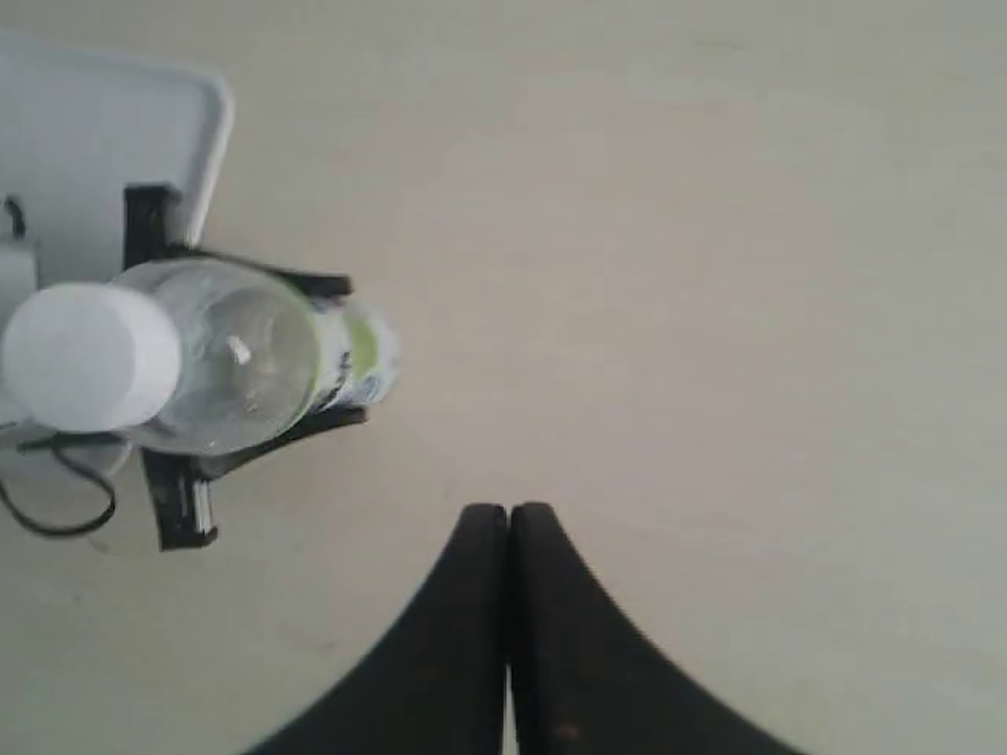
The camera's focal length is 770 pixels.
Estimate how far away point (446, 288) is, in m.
0.430
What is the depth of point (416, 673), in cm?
7.3
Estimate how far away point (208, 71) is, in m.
0.475
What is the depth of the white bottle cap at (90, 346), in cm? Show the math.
Actual size ≈ 4.0 cm
Opposite edges: (90, 283), (90, 431)
Apparent size = 431 - 283 = 148 px
Depth = focal length · actual size / apparent size = 770 · 4.0 / 148 = 20.8 cm
